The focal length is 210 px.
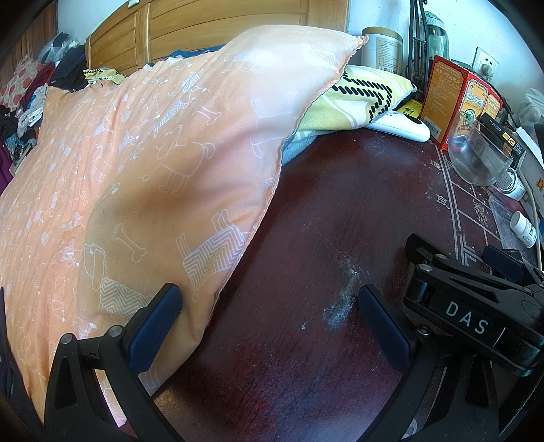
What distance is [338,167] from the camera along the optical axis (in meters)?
0.127

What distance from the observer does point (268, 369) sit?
0.216ft

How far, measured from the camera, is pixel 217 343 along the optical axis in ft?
0.234

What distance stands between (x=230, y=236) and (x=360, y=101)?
134mm

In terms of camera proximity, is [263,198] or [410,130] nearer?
[263,198]

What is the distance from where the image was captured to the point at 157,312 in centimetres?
6.5

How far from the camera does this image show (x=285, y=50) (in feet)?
0.322

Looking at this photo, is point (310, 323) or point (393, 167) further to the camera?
point (393, 167)

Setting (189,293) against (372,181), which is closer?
(189,293)

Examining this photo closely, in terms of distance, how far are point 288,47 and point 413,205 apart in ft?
0.425

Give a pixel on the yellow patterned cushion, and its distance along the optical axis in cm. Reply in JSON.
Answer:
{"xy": [360, 99], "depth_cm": 12.5}

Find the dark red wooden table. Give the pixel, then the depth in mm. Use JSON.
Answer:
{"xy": [306, 221], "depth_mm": 103}

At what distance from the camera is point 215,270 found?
0.082 metres

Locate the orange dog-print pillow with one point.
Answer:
(153, 153)

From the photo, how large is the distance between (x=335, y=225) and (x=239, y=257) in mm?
49

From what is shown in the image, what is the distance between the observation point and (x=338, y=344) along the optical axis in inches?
2.76

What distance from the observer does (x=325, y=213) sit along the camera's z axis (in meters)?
0.105

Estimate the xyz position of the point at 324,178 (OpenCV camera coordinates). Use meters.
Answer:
(0.032, -0.029, 0.120)

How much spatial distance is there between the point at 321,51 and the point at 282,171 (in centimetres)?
9.0

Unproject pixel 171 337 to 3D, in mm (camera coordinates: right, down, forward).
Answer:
(-40, 45, 71)
